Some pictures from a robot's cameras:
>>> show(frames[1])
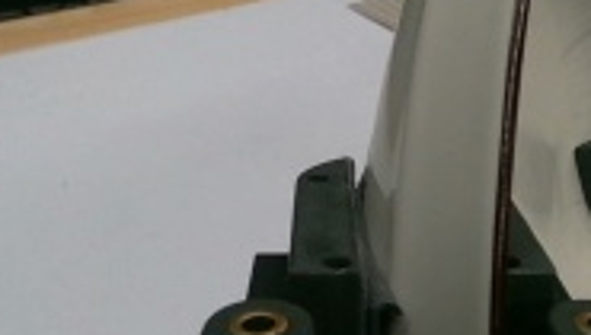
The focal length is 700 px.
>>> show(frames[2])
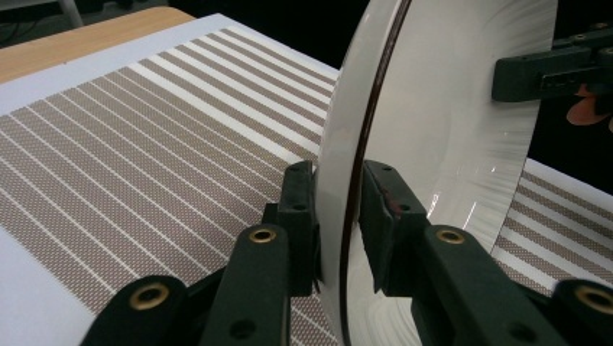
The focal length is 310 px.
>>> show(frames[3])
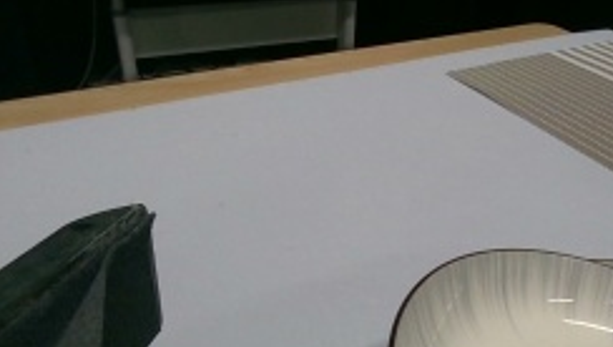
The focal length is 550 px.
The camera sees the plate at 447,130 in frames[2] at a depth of 18 cm.
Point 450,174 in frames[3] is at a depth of 38 cm.
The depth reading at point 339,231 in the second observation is 8 cm.
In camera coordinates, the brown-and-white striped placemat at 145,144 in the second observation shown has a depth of 24 cm.
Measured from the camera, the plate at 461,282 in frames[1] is 7 cm away.
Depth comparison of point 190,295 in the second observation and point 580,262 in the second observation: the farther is point 580,262 in the second observation.
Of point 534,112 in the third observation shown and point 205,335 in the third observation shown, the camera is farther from point 534,112 in the third observation shown.
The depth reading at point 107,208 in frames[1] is 33 cm.
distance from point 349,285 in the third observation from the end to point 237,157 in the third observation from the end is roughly 30 cm
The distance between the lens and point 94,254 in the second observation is 18 cm.
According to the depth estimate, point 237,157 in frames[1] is 37 cm from the camera.
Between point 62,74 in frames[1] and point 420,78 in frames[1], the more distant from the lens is point 62,74 in frames[1].
